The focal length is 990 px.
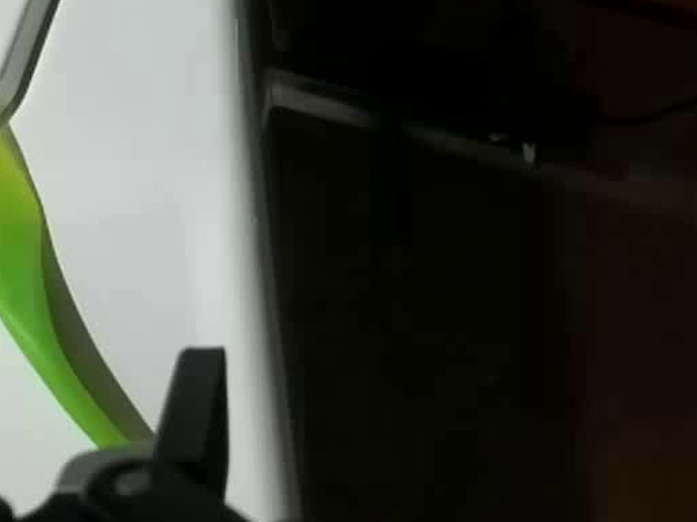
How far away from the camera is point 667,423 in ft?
4.120

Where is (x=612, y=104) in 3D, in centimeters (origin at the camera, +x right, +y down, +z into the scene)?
(33.2, -19.8, 127.0)

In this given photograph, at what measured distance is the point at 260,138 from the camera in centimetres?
33.2

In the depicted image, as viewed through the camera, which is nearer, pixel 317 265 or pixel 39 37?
pixel 39 37

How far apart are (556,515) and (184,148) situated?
40.99 inches

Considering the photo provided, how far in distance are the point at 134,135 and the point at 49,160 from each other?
29 mm

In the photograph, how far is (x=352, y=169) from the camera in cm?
126.6

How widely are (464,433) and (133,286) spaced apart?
3.224 ft

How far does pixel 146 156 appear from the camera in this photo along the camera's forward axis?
321 millimetres

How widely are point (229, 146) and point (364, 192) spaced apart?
37.30 inches

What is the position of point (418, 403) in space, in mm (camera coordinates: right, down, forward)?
(88, 180, 1257)

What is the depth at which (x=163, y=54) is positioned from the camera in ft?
1.073

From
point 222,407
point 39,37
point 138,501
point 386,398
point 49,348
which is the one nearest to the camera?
point 138,501

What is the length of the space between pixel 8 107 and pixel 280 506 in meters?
0.159

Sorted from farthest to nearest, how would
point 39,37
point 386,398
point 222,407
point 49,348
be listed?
point 386,398
point 39,37
point 49,348
point 222,407

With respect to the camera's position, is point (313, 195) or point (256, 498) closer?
point (256, 498)

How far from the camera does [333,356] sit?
1259 mm

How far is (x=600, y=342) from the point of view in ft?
4.141

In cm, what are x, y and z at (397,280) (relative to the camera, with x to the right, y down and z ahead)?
(6.1, 2.5, 126.4)

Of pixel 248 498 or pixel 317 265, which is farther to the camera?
pixel 317 265

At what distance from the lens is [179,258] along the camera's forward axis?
0.319 m

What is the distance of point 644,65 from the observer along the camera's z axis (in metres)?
1.271

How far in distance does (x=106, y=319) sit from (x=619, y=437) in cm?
104.4
